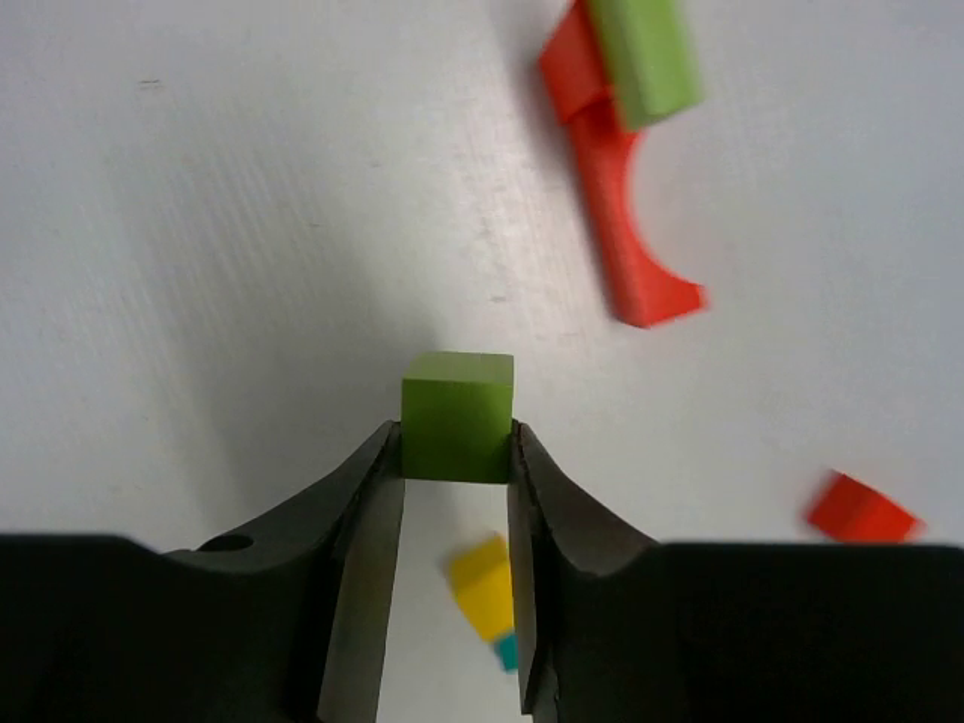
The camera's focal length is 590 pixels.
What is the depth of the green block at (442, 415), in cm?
13.4
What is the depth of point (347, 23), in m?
0.20
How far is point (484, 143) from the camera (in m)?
0.21
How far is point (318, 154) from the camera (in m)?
0.20
